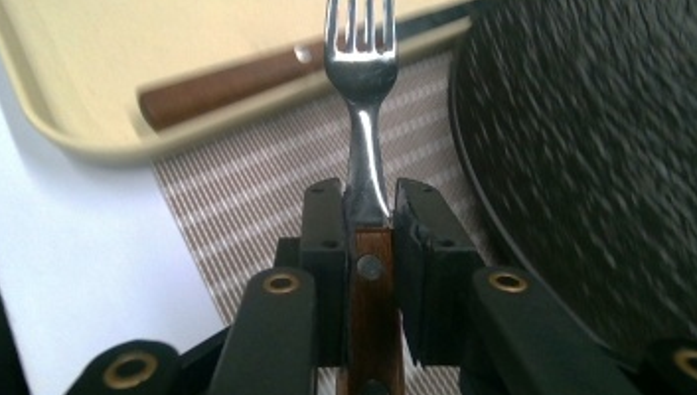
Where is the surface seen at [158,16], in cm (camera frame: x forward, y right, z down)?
(18.1, -8.3, -7.9)

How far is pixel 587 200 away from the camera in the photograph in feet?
0.49

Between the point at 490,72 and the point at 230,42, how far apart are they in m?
0.11

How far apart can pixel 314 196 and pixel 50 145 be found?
106 millimetres

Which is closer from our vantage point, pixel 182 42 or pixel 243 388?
pixel 243 388

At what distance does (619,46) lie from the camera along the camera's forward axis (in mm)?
195

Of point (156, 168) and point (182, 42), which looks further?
point (182, 42)

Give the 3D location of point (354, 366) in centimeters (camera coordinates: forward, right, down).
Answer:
(8.3, 0.1, 3.2)

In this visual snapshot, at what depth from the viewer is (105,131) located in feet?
0.48

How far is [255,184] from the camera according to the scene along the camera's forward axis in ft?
0.48

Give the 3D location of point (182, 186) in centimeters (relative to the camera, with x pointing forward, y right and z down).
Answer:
(14.1, -5.6, -0.4)

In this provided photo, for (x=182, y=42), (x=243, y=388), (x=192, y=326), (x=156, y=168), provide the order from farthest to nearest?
(x=182, y=42), (x=156, y=168), (x=192, y=326), (x=243, y=388)

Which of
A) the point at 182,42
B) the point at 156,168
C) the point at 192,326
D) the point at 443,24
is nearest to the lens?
the point at 192,326

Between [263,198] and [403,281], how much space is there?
7.2 centimetres

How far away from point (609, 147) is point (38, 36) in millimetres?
228

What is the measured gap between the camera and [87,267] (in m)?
0.12

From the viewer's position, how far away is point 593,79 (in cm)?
18.3

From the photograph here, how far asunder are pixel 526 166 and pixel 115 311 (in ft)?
0.45

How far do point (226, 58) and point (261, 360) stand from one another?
0.15 m

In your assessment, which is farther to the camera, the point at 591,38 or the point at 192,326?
the point at 591,38

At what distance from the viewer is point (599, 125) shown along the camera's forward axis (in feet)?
0.56

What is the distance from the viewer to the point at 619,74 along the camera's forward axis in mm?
189

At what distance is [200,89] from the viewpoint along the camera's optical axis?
14.5cm
